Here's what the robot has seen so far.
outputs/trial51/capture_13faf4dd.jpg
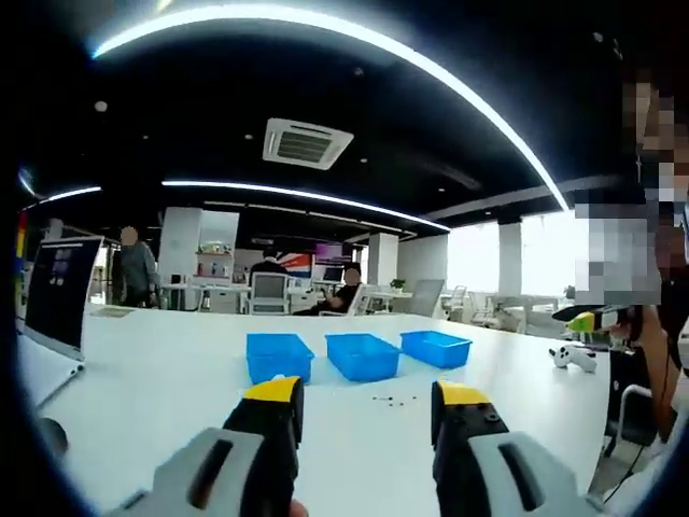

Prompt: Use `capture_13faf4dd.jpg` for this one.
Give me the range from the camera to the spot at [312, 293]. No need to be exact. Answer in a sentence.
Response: Its depth is about 3.2 m.

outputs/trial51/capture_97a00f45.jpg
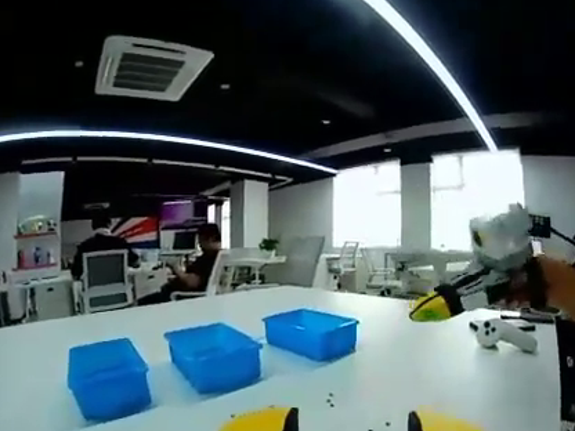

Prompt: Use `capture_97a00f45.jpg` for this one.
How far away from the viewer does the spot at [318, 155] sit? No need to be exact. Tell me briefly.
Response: Estimated at 5.0 m.

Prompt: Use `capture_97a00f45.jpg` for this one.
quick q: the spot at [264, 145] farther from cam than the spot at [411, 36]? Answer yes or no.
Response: Yes.

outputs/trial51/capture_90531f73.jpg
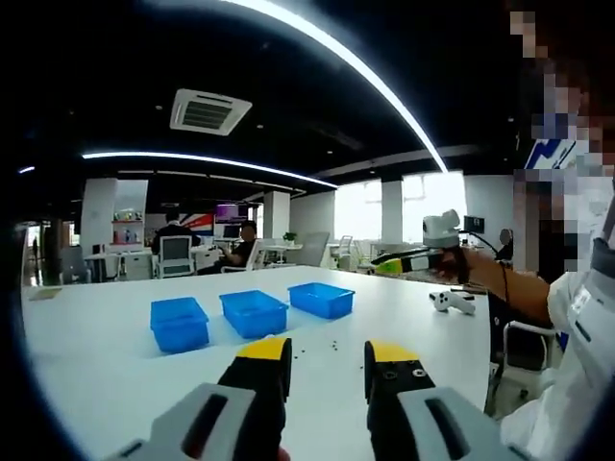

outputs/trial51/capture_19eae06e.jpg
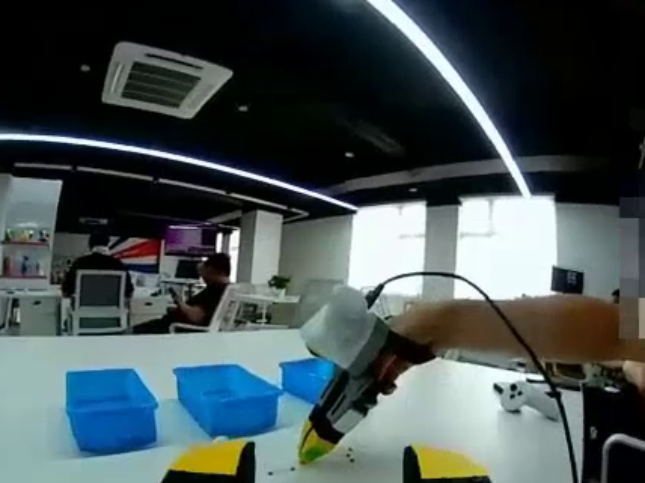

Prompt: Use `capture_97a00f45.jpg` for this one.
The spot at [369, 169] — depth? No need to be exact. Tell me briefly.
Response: Roughly 5.2 m.

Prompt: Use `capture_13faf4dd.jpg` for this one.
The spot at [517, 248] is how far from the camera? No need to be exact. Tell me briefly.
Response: Looks like 3.9 m.

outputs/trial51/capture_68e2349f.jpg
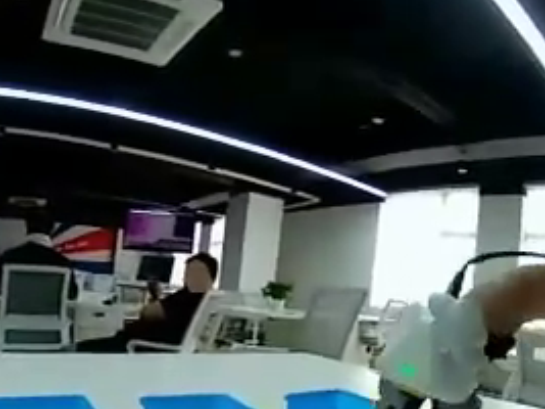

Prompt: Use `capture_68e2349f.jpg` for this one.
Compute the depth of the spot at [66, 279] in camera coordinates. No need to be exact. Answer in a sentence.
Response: Its depth is about 2.4 m.

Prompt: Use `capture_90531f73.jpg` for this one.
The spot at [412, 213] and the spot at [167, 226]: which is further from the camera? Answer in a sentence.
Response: It's the spot at [412, 213].

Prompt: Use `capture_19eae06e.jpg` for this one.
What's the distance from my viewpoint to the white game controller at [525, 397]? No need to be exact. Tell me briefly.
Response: About 0.4 m.

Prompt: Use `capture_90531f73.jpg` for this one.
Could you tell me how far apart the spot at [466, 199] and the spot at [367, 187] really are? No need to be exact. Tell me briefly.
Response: Best guess: 2.5 m.

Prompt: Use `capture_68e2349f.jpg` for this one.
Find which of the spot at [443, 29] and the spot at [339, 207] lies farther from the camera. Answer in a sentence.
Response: I'd go with the spot at [339, 207].

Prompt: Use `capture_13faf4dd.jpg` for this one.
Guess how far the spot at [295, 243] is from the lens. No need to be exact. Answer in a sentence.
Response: The camera is 5.2 m from the spot at [295, 243].

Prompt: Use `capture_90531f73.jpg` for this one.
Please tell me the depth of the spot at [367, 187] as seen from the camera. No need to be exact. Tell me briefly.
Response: Maybe 5.0 m.

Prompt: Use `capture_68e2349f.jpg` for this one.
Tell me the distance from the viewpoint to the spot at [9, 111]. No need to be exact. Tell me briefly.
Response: 4.0 m, roughly.

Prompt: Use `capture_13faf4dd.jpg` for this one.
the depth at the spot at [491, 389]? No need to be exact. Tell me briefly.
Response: About 0.3 m from the camera.

